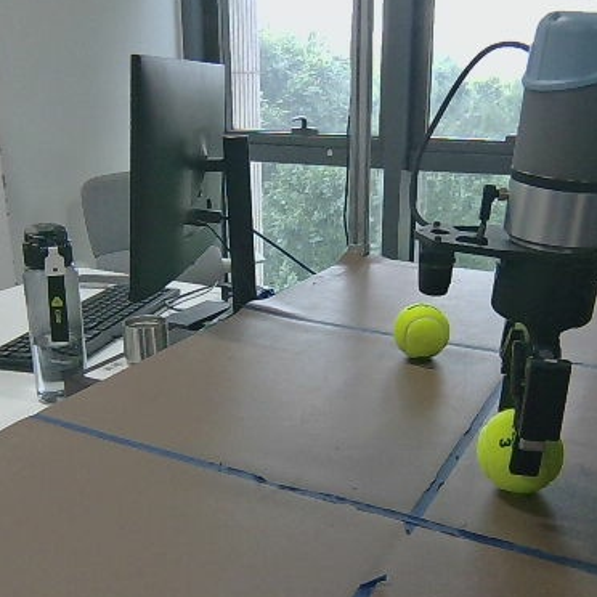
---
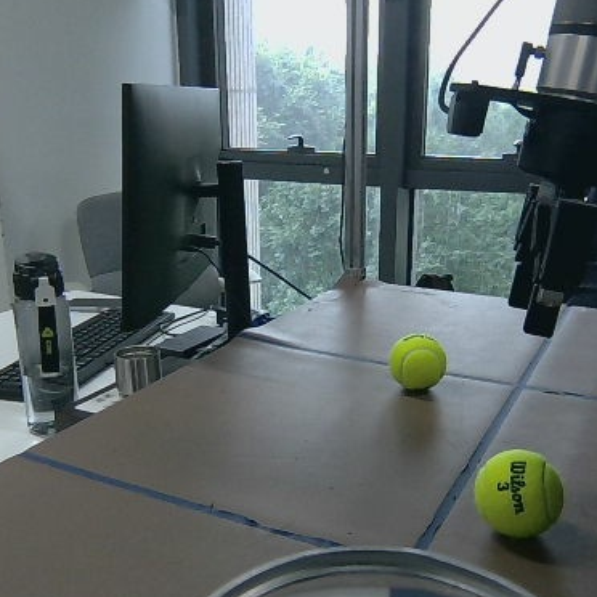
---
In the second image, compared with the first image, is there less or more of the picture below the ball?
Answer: less
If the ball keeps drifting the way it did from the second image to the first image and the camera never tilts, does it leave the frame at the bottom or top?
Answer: top
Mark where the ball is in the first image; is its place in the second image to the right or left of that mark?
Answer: right
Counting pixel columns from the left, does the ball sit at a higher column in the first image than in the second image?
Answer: no
